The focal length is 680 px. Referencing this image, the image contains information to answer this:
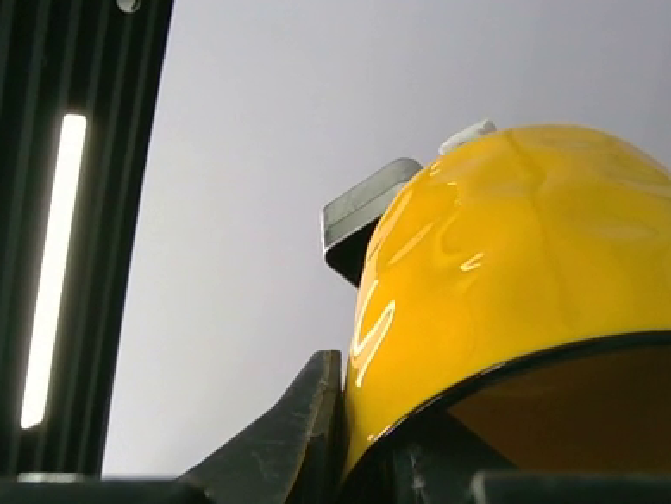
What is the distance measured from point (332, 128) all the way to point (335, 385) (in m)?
0.72

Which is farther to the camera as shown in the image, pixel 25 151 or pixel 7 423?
pixel 7 423

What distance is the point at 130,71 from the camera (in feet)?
8.73

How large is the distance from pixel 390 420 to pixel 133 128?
2756 millimetres

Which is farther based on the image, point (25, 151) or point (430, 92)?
point (25, 151)

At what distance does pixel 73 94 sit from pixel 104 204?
471 millimetres

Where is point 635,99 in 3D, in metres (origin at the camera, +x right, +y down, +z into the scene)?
(0.327, -0.166, 0.727)

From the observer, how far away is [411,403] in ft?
0.32

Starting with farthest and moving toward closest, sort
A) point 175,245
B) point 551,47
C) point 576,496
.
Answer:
1. point 175,245
2. point 551,47
3. point 576,496

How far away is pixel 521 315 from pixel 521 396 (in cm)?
5.6

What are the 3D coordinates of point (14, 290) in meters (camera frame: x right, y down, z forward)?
(-1.107, 0.136, 2.389)

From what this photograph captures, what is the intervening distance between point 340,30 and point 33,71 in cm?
170.7

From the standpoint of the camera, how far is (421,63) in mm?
785

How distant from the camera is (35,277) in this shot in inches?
95.79

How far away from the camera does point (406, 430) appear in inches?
3.82

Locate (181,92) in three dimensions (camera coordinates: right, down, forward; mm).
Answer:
(-191, -199, 870)

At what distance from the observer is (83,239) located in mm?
2685

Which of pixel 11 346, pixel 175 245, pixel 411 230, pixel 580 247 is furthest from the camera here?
pixel 11 346

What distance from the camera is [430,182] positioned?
0.14 meters

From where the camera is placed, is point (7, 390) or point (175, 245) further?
point (7, 390)

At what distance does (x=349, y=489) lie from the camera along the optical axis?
0.10 m

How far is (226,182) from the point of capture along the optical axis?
0.87 m

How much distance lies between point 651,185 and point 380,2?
722 mm
